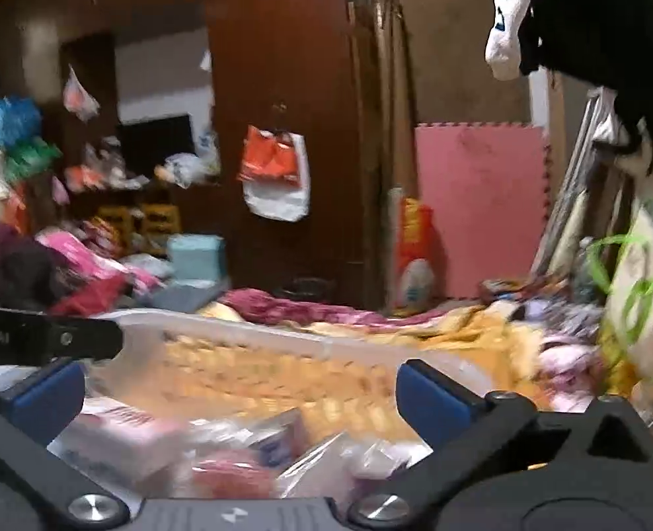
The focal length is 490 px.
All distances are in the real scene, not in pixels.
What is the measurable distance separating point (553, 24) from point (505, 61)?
0.500 ft

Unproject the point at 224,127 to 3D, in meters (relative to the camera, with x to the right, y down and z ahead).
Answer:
(-0.529, -0.729, 2.505)

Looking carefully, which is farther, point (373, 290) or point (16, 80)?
point (16, 80)

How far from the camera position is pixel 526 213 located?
2544 millimetres

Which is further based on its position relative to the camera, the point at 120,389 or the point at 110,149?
the point at 110,149

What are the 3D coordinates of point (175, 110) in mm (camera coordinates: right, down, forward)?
(-979, -1032, 3044)

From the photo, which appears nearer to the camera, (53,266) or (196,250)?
(53,266)

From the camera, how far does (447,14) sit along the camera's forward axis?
2.475 metres

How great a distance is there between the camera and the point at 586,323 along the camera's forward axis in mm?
1164

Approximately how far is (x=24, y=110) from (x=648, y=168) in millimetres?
3339

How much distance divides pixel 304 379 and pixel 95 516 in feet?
0.939

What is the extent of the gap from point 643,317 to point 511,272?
6.301ft

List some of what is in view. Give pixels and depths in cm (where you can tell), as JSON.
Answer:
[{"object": "red wrapped packet", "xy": [228, 468]}, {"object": "basket", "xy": [248, 332], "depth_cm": 34.3}, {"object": "pink box", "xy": [115, 432]}]

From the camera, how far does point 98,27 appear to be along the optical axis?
100.69 inches

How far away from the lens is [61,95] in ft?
9.114

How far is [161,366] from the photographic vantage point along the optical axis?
1.201 ft

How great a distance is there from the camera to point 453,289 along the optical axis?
273.7 cm

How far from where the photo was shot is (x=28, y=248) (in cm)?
111.8
